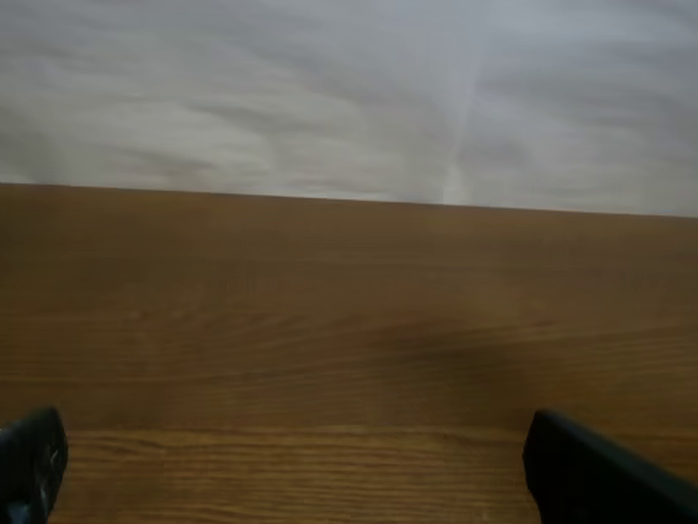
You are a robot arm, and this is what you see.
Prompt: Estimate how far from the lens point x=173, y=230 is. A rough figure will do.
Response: 0.51 meters.

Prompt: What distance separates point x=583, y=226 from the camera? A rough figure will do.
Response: 0.68 meters.

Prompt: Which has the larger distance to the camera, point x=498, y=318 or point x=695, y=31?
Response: Point x=695, y=31.

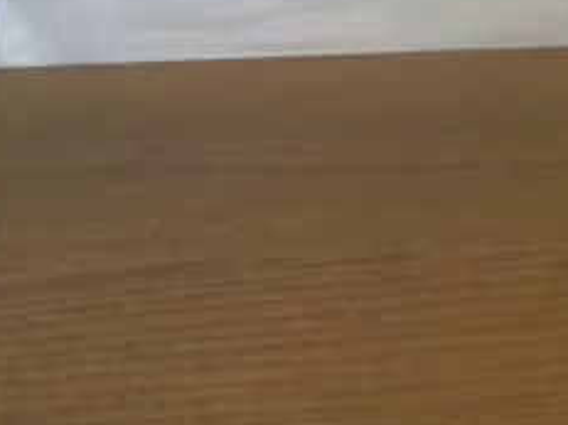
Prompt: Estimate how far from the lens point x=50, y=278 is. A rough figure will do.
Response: 0.41 meters.

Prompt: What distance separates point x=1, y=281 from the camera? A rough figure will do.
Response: 0.41 meters.

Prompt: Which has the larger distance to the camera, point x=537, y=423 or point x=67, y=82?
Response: Point x=67, y=82.

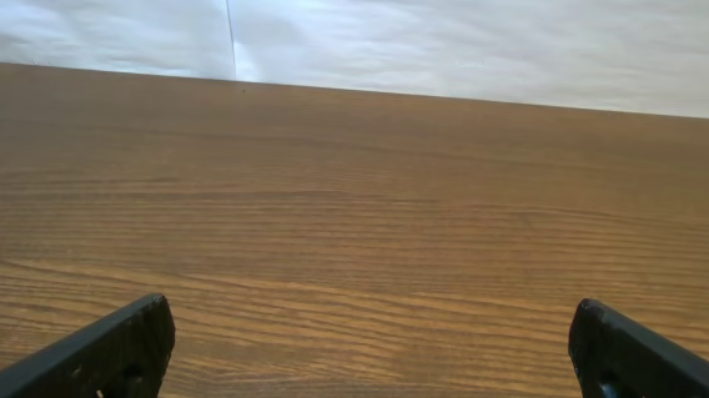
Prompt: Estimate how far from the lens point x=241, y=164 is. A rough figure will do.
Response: 0.45 meters.

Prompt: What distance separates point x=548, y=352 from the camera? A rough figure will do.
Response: 0.28 meters.

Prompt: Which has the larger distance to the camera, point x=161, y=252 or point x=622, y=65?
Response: Point x=622, y=65.

